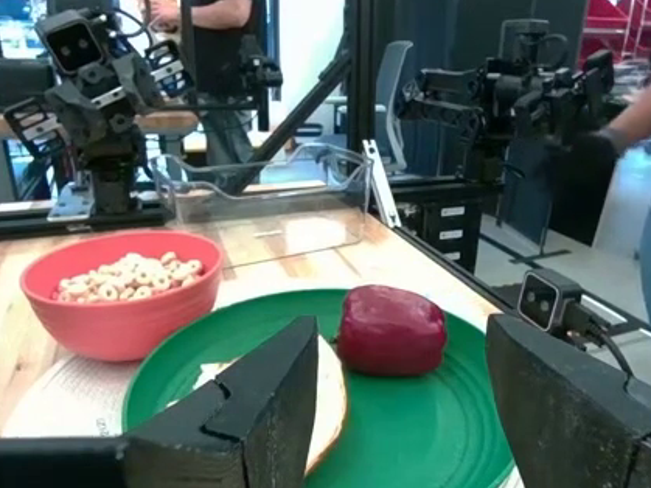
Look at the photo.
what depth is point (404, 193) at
Close to 84.6 centimetres.
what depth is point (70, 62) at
Close to 53.5 centimetres.
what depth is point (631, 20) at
Close to 459.7 centimetres.
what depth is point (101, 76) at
Close to 52.4 centimetres.
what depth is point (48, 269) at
Close to 42.2 centimetres.
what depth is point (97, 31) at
Close to 52.9 centimetres.
